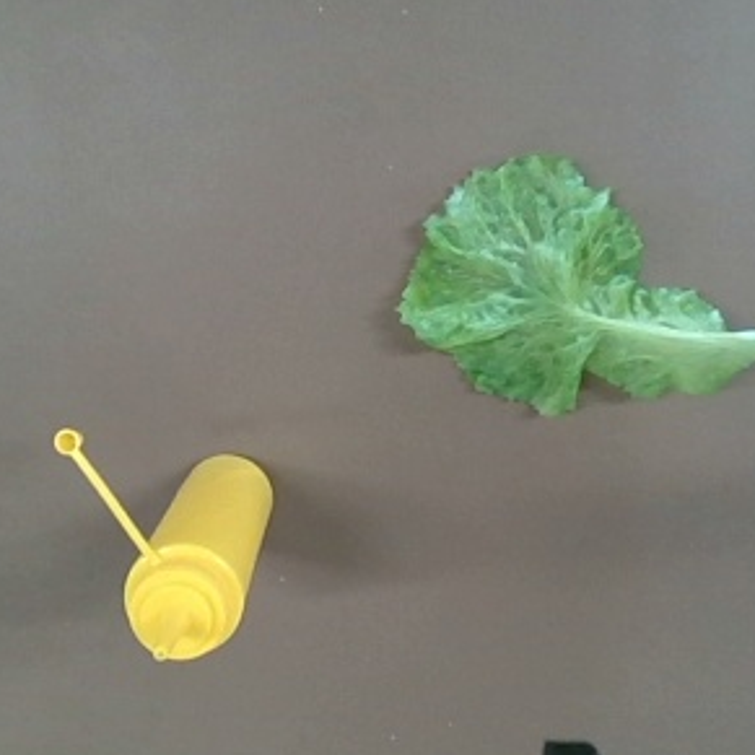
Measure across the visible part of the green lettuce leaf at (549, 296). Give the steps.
Actual size ≈ 14.0 cm
Endpoints: (444, 208), (665, 393)
Size in pixels = √((665 - 444)² + (393 - 208)²) = 288 px
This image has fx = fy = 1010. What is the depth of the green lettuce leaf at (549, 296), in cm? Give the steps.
Depth = focal length × actual size / size in pixels = 1010 × 14.0 / 288 = 49.1 cm
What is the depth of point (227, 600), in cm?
39.2
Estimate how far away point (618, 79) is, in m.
0.48
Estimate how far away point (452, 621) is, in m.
0.54
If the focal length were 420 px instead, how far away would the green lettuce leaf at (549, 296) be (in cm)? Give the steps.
Depth = focal length × actual size / size in pixels = 420 × 14.0 / 288 = 20.4 cm
